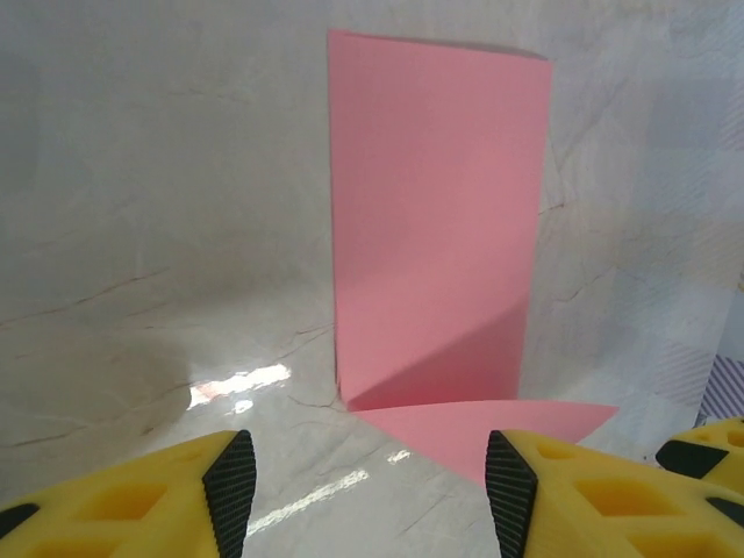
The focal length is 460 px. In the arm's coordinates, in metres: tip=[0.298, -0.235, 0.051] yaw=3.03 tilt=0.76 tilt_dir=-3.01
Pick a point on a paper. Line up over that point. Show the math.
Paper: pixel (440, 127)
Where the gripper would land: (280, 393)
Offset right in the image ≈ 0.055 m
Offset up in the image ≈ 0.066 m
Image right, in the arm's axes = (cos(yaw), sin(yaw)) = (cos(3.03), sin(3.03)) = (-0.994, 0.111)
Image up, in the arm's axes = (-sin(yaw), cos(yaw)) = (-0.111, -0.994)
Move = offset right · image right + offset up · image up = 0.055 · (-0.994, 0.111) + 0.066 · (-0.111, -0.994) = (-0.062, -0.059) m
Target = tip + move = (0.298, -0.235) + (-0.062, -0.059) = (0.236, -0.294) m
Length of the move = √((-0.062)² + (-0.059)²) = 0.086 m
Lined up before the move (within 0.02 m)? 0.086 ≥ 0.02, so no
